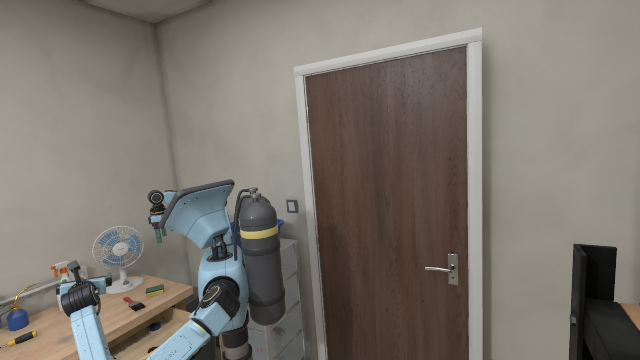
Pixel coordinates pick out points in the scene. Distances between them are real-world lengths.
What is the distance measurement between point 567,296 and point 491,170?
627mm

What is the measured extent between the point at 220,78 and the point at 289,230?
1.125m

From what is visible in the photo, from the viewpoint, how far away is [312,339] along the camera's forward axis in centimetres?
205.6

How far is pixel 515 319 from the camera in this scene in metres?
1.445

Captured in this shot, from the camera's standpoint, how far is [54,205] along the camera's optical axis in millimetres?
1770

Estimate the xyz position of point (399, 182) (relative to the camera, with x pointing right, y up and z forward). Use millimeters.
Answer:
(388, -12, 1497)

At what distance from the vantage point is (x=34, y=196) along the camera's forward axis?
169.2 cm

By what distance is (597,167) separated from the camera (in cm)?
121.6

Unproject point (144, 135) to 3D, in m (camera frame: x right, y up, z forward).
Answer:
(-1.277, 0.324, 2.231)

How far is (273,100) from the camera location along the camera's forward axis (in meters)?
1.901

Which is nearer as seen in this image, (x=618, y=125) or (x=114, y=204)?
(x=618, y=125)

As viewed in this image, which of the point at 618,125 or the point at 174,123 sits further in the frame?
the point at 174,123

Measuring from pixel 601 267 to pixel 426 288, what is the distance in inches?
53.08

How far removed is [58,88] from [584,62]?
8.581 ft

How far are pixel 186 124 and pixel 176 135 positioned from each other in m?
0.151

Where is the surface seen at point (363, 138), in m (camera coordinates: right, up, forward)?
(0.220, 0.210, 1.550)

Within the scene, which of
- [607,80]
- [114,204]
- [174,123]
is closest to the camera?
[607,80]

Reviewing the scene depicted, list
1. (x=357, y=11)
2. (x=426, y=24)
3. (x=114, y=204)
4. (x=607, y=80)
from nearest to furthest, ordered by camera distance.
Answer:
(x=607, y=80)
(x=426, y=24)
(x=357, y=11)
(x=114, y=204)

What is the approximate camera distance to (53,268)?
1649 millimetres

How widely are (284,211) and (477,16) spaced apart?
1454 mm

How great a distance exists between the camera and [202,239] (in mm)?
1176

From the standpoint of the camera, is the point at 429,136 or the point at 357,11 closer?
the point at 429,136

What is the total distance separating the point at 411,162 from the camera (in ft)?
4.773
